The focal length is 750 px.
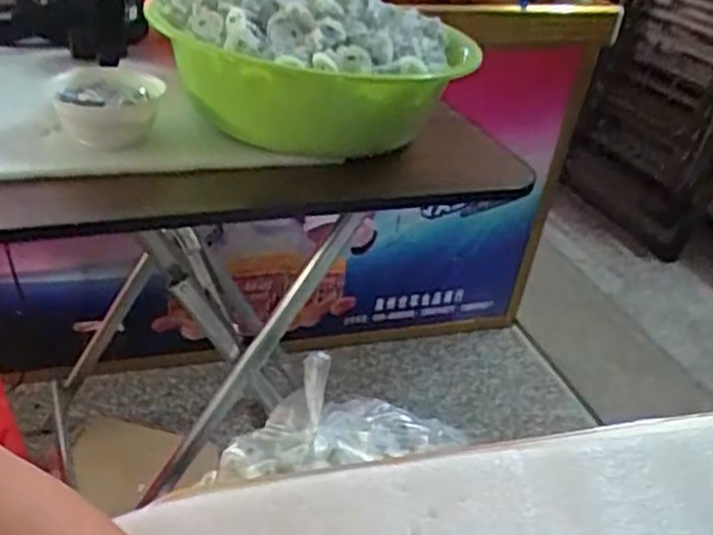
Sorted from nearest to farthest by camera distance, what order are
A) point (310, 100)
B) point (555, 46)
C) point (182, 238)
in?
point (310, 100)
point (182, 238)
point (555, 46)

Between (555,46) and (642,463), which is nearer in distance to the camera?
(642,463)

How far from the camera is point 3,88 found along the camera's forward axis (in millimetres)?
902

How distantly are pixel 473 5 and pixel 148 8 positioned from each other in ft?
2.04

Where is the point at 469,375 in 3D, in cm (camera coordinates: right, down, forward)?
(24.1, 23.2, 162.1)

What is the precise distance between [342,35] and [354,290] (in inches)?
34.62

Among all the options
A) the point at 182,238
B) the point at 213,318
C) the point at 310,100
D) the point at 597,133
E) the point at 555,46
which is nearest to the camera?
the point at 310,100

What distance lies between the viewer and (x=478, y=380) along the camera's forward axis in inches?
63.31

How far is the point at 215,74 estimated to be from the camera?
2.349 feet

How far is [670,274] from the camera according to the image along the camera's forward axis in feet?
6.53

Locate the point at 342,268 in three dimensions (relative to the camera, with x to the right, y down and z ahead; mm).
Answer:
(-29, 2, 1524)

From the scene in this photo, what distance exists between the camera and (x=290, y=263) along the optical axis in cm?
143.6

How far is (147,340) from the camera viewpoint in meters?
1.47

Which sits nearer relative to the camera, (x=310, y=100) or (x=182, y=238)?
(x=310, y=100)

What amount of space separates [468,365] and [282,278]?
464 millimetres

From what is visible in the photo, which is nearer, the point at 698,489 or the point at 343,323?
the point at 698,489

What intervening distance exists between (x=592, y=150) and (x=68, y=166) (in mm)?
1817

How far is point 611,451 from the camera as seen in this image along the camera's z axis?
0.40 meters

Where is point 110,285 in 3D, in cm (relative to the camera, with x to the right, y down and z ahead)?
(-47.1, 3.4, 142.2)

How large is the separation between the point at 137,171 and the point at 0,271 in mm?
647

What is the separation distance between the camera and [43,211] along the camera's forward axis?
82.7cm

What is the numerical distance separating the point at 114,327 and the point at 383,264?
0.55 m

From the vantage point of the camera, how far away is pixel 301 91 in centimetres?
69.0
